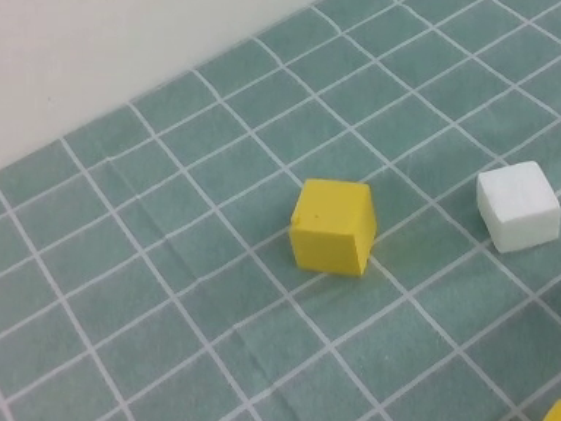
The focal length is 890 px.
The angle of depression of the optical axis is 46°.
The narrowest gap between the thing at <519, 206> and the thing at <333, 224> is 5.4cm.
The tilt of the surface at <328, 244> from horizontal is 90°.
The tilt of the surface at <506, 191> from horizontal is 1°.
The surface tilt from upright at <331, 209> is 89°.
